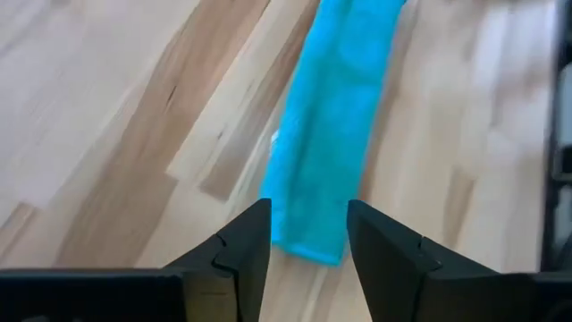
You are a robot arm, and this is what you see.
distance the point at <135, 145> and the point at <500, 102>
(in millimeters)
approx. 386 mm

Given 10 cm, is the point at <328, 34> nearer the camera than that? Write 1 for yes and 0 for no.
0

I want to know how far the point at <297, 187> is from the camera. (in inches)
approx. 7.9 in

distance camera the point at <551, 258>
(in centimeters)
approx. 31.1 cm

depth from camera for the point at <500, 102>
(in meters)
approx. 0.338 m

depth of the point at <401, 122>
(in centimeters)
approx. 27.8 cm

